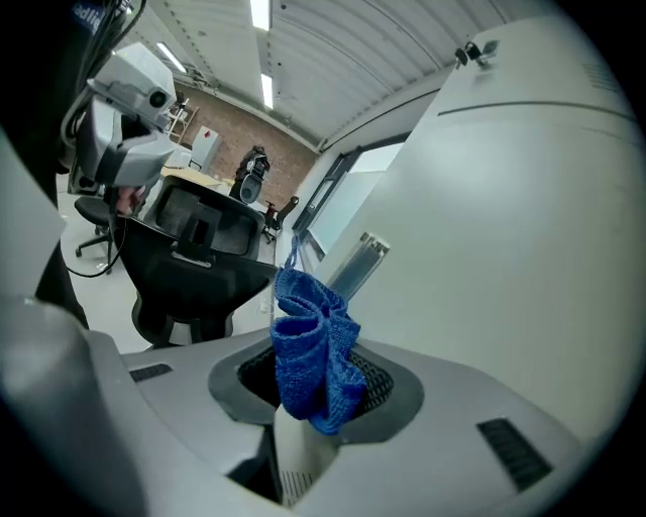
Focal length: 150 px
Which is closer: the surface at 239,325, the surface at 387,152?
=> Going with the surface at 239,325.
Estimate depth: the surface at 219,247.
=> The surface at 219,247 sits about 0.34m away.
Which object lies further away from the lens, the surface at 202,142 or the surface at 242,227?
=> The surface at 202,142 sits farther back.
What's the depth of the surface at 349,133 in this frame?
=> Depth: 2.22m.
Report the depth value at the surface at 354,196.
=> Depth: 1.96m.
